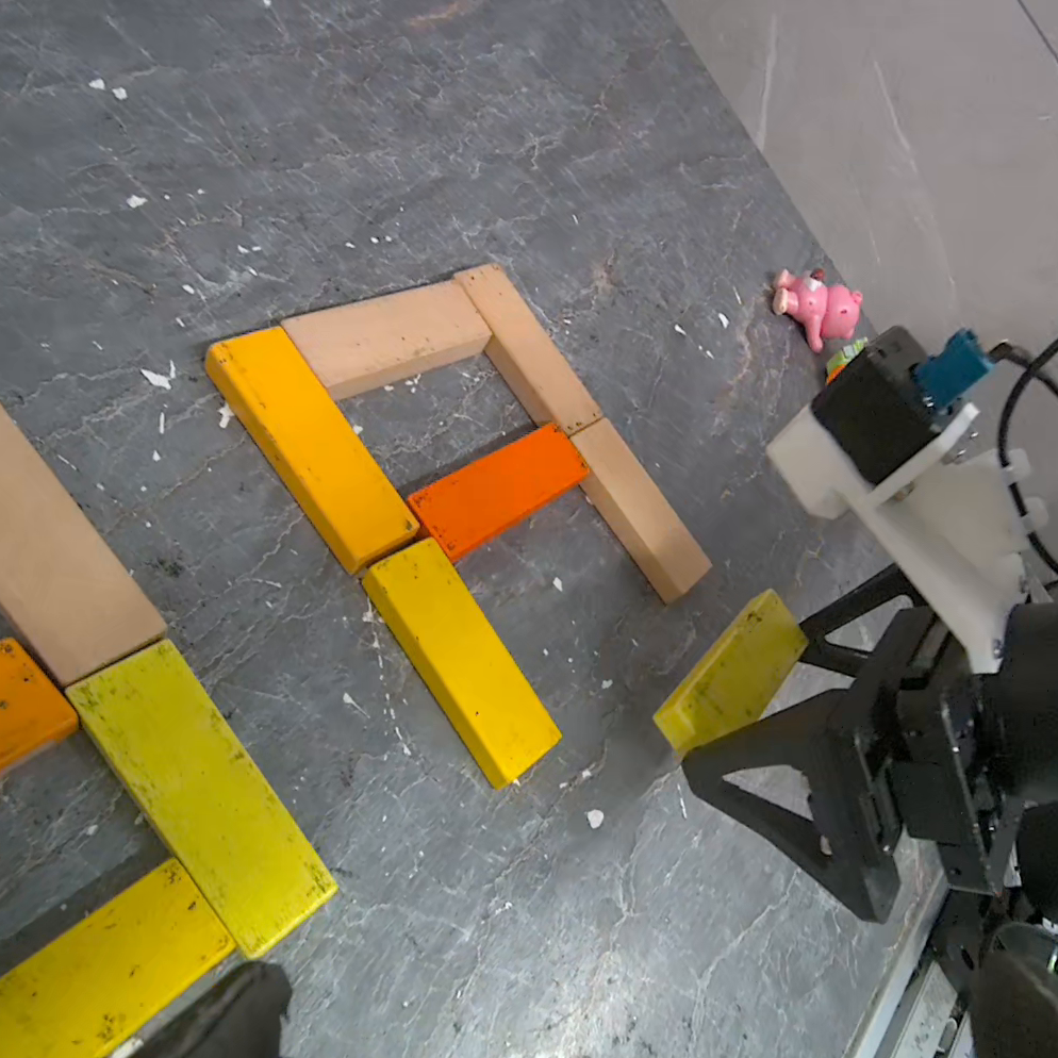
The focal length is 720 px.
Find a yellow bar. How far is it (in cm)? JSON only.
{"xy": [463, 661], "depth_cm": 26.7}
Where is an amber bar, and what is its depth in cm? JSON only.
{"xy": [311, 446], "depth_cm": 26.4}
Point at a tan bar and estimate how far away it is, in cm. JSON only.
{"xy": [391, 334], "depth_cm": 30.3}
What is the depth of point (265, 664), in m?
0.242
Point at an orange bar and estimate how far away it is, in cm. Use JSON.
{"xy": [497, 489], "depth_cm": 30.6}
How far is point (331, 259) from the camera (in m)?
0.317
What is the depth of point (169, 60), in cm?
30.7
